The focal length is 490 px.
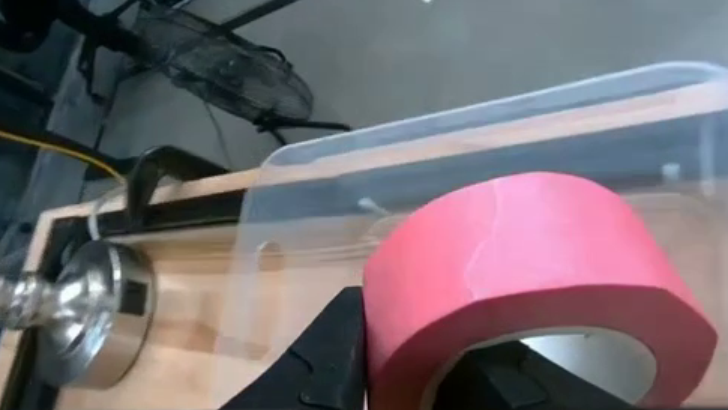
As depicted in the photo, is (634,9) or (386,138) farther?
(634,9)

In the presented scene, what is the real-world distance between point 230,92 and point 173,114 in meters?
1.021

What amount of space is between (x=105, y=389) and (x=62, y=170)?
9.978 feet

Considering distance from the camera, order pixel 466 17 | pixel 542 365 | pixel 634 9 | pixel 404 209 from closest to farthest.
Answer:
pixel 542 365
pixel 404 209
pixel 634 9
pixel 466 17

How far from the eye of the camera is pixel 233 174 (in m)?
0.377

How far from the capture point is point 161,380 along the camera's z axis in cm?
35.8

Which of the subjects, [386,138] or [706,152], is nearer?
[706,152]

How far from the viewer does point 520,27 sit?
132.4 cm

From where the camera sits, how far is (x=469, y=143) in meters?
0.219

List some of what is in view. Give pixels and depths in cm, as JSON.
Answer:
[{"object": "pink tape roll", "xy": [524, 275], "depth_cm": 7.1}]

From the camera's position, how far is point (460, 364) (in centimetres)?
7.6

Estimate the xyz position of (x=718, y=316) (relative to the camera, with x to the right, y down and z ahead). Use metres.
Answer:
(0.131, 0.041, 0.179)

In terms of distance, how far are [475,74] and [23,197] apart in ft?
10.463

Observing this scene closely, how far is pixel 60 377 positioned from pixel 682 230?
440 mm

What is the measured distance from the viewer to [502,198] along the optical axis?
8.4 centimetres

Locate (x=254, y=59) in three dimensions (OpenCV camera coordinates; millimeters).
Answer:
(-346, -458, 1535)

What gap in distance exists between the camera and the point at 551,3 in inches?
50.91

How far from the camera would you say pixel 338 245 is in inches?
11.78
